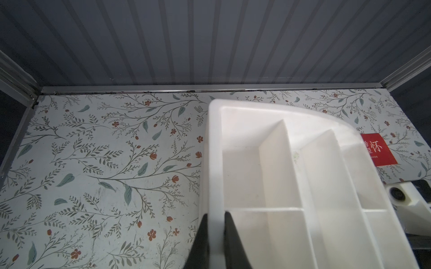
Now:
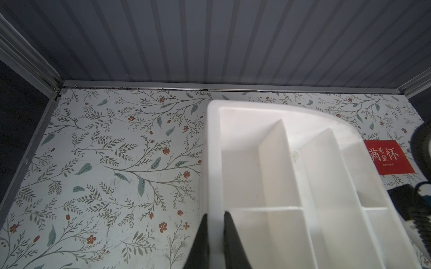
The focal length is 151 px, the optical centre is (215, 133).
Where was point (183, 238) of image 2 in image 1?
[174, 245]
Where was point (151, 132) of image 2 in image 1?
[136, 137]
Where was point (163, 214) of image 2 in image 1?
[151, 222]
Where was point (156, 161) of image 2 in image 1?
[143, 167]
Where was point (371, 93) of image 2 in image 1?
[355, 88]
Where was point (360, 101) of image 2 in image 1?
[345, 96]
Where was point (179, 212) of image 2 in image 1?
[168, 218]
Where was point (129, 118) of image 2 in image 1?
[113, 124]
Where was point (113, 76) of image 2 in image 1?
[95, 81]
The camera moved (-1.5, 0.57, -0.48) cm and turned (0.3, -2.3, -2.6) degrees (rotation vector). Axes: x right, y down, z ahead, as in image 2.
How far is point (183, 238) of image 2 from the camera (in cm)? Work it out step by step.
Match in image 1: (174, 245)
Lens distortion: small, but non-square pixels can throw off triangulation
Estimated depth ~ 29.5 cm
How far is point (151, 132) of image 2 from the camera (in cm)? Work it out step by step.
Match in image 1: (136, 137)
Lens distortion: small
With the camera's turn undone = (136, 137) rotated by (-0.3, 2.3, 2.6) degrees = (143, 134)
Parallax in x = 143 - 151 = -8 px, too small to triangulate
Estimated depth ~ 38.0 cm
